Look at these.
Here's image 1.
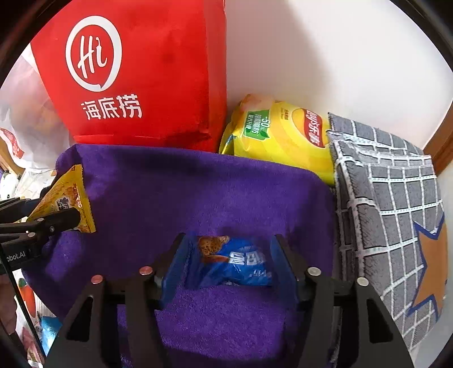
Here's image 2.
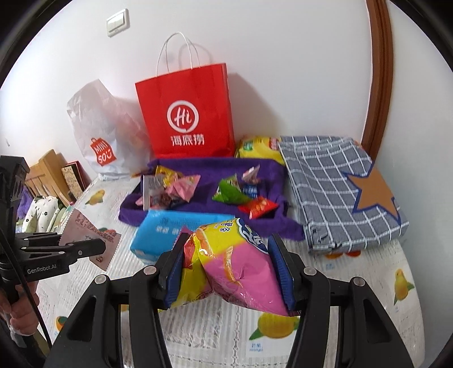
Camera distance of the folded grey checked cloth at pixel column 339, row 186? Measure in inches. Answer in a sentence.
Measured from the camera, the folded grey checked cloth at pixel column 339, row 186 is 13.4 inches away.
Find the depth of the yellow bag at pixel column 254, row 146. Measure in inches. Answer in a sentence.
The image puts the yellow bag at pixel column 254, row 146 at a depth of 18.0 inches.
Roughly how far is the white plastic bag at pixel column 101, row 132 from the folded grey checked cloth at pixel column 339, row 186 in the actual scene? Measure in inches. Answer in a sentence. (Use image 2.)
The distance separating the white plastic bag at pixel column 101, row 132 and the folded grey checked cloth at pixel column 339, row 186 is roughly 24.2 inches.
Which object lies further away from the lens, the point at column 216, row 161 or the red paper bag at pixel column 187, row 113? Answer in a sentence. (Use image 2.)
Between the point at column 216, row 161 and the red paper bag at pixel column 187, row 113, the one lying at greater depth is the point at column 216, row 161.
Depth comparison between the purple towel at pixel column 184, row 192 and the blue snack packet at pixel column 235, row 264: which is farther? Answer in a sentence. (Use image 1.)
Between the purple towel at pixel column 184, row 192 and the blue snack packet at pixel column 235, row 264, the more distant from the lens is the purple towel.
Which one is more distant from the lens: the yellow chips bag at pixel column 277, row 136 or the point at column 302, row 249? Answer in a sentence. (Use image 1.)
Between the yellow chips bag at pixel column 277, row 136 and the point at column 302, row 249, the object deeper in the scene is the yellow chips bag at pixel column 277, row 136.
